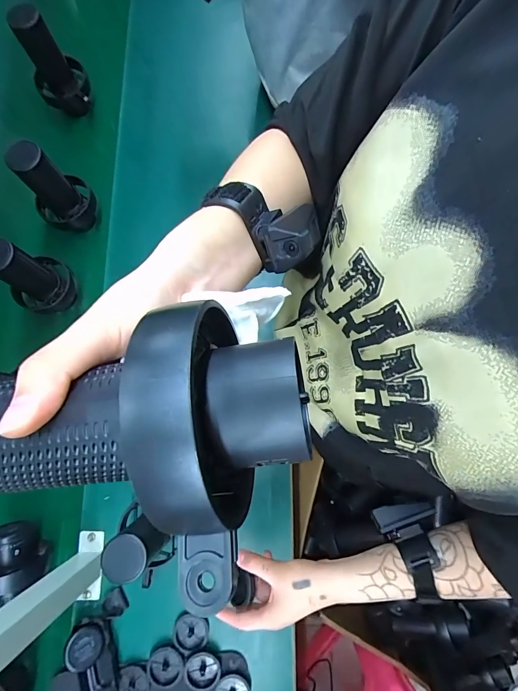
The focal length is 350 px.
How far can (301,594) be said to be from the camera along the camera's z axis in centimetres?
36.6

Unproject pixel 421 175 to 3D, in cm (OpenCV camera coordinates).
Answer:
(9.1, -9.4, 19.2)

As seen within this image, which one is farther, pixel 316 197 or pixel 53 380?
pixel 316 197

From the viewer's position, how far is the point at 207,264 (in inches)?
8.55

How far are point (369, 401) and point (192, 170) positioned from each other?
0.90 m

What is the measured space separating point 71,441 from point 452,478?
0.739ft

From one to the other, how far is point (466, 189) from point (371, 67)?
0.360 feet

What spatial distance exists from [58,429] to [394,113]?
0.23m

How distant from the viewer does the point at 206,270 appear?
0.704 feet

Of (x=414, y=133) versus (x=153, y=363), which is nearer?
(x=153, y=363)

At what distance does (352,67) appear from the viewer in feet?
0.74

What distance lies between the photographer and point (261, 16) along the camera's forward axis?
0.56 m

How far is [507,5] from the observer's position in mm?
146

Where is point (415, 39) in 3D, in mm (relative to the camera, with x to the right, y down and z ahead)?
(87, -169, 192)

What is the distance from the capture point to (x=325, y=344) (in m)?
0.33

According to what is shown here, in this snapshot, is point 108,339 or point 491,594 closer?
point 108,339

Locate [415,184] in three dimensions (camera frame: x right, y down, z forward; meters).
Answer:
(0.089, -0.091, 0.196)

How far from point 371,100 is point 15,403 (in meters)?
0.26

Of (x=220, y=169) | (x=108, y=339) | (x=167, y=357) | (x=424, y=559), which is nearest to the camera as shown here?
(x=167, y=357)

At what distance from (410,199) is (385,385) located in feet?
0.42

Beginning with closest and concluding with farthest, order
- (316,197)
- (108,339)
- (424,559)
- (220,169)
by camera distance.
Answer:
(108,339)
(316,197)
(424,559)
(220,169)

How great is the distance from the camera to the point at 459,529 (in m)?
0.36

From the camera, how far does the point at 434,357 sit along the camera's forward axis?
8.21 inches
